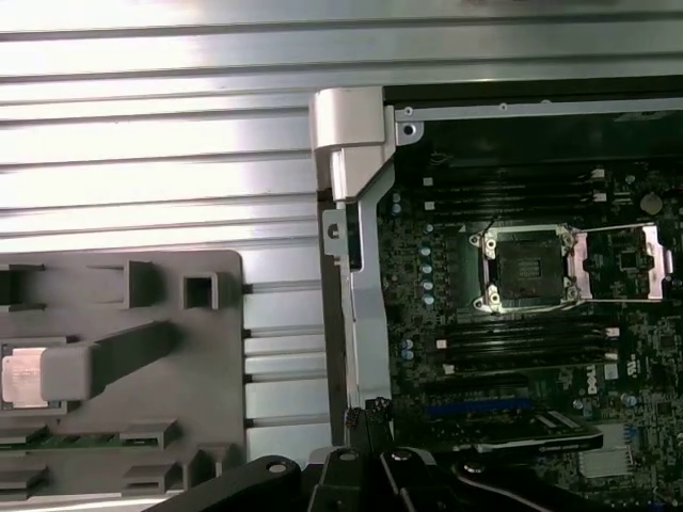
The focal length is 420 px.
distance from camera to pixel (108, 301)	37cm.
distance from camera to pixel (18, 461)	36cm.
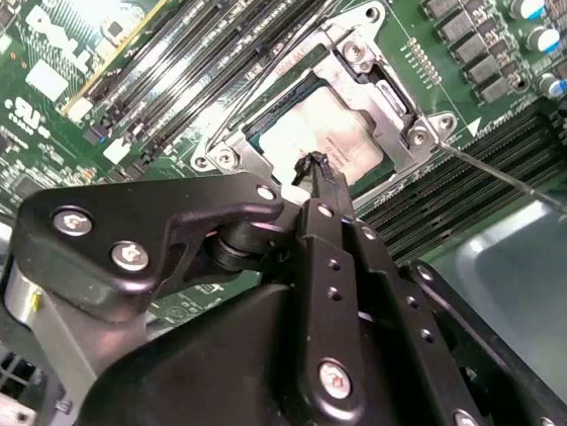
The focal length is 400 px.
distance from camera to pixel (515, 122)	17cm.
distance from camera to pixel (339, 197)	14cm.
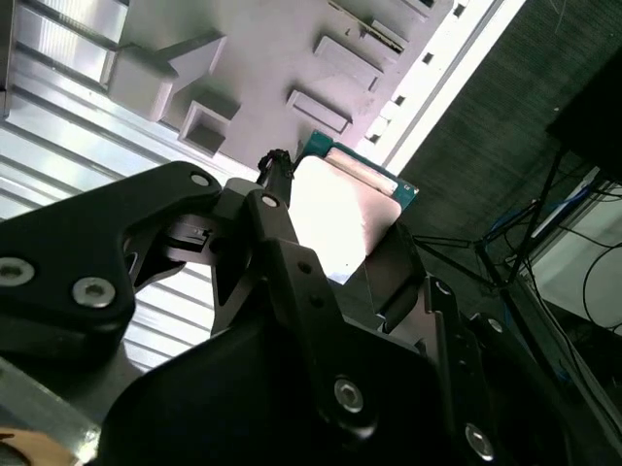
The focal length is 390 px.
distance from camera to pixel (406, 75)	32cm.
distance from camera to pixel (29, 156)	38cm.
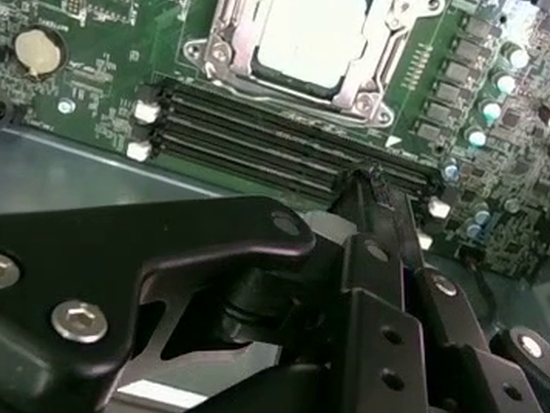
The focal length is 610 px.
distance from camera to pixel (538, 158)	31cm.
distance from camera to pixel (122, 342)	8cm.
